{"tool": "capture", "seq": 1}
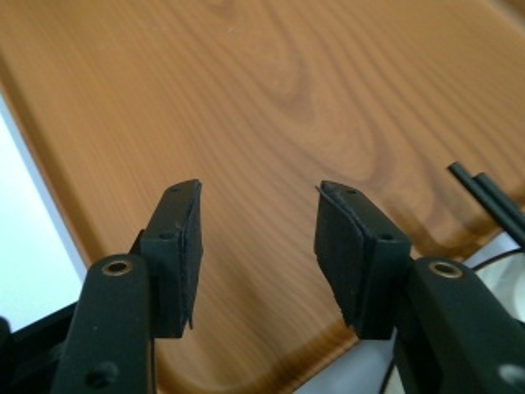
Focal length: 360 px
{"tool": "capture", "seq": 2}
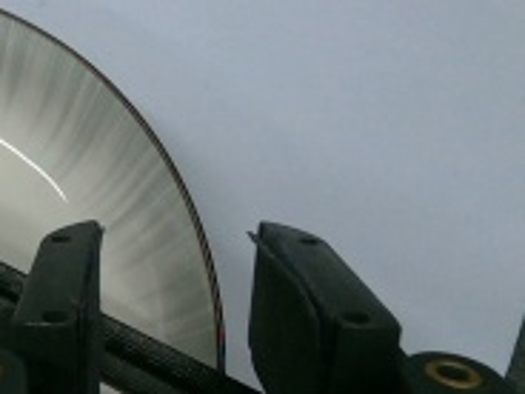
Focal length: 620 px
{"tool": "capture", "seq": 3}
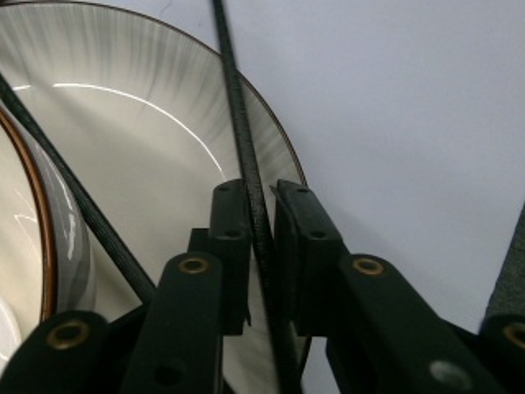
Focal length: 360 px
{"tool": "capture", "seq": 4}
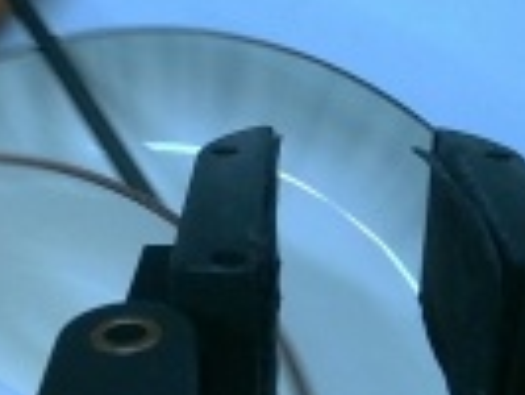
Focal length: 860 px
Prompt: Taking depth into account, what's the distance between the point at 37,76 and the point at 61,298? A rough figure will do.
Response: Straight-line distance, the point at 37,76 to the point at 61,298: 6 cm.

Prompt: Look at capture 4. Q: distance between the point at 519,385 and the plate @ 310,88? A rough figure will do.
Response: The straight-line distance between the point at 519,385 and the plate @ 310,88 is 13 cm.

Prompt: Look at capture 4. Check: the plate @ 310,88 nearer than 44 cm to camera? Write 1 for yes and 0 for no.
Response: 1

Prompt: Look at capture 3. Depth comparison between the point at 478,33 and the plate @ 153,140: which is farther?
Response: As for the point at 478,33 and the plate @ 153,140, the farther away is the point at 478,33.

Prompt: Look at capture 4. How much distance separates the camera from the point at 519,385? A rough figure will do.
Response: The z-distance from the camera to the point at 519,385 is 8 cm.

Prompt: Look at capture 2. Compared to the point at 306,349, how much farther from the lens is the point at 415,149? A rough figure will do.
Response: The camera's distance to the point at 415,149 is greater than its distance to the point at 306,349 by 11 cm.

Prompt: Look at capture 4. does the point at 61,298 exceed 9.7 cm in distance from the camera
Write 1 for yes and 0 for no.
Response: 1

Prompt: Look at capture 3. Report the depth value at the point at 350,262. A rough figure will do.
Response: Looking through the camera, the point at 350,262 is about 7 cm away.

